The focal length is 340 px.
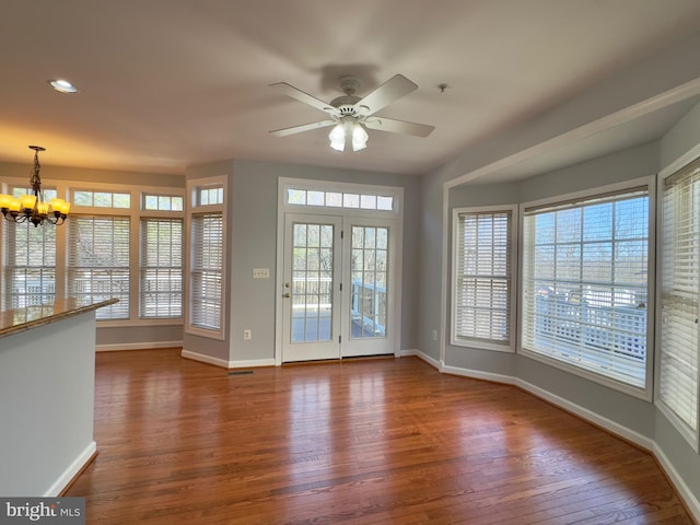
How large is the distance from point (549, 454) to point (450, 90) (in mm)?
2672

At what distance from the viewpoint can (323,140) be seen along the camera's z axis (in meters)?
3.45

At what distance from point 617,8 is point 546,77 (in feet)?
2.04

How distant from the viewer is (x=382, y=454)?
236cm

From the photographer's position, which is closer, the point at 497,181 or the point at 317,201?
the point at 497,181

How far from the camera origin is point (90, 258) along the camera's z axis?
15.9 ft

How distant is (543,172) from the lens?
3326 millimetres

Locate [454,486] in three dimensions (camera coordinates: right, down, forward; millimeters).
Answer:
(631, 1351, 2049)

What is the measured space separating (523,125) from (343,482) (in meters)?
3.10

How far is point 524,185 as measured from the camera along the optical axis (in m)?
3.64

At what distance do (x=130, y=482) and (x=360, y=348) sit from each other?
303 cm

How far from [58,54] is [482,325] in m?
4.27

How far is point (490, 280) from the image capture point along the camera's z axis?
388 centimetres

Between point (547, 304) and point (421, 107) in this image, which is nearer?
point (421, 107)

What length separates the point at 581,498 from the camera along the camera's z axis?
1.96m

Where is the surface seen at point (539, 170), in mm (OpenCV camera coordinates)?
(1818, -885, 3248)

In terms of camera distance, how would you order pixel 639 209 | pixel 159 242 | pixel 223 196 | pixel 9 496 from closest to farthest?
pixel 9 496
pixel 639 209
pixel 223 196
pixel 159 242

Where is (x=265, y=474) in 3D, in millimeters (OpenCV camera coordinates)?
(-532, 1329, 2129)

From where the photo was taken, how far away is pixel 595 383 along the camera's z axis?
288cm

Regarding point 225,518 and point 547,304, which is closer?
point 225,518

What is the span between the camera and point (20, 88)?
95.9 inches

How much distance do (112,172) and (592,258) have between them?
5.95 metres

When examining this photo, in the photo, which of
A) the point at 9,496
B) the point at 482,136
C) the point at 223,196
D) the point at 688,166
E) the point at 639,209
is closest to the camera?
the point at 9,496
